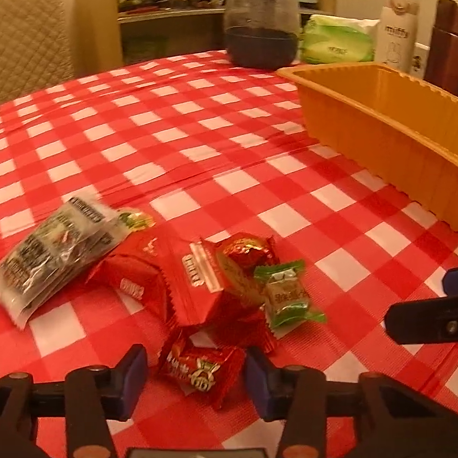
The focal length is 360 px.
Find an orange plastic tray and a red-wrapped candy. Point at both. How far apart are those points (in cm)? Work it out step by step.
Orange plastic tray: pixel (454, 158), depth ~ 19.3 cm
Red-wrapped candy: pixel (212, 372), depth ~ 14.8 cm
Difference across the image ~ 21.0 cm
Depth difference = 19.3 - 14.8 = 4.5 cm
Distance = sqrt(difference across the image**2 + depth difference**2) = sqrt(21.0**2 + 4.5**2) = 21.5 cm
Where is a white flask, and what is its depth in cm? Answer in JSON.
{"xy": [398, 27], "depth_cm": 39.9}
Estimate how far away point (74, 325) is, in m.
0.19
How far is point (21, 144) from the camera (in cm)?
34.4
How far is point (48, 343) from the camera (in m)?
0.18
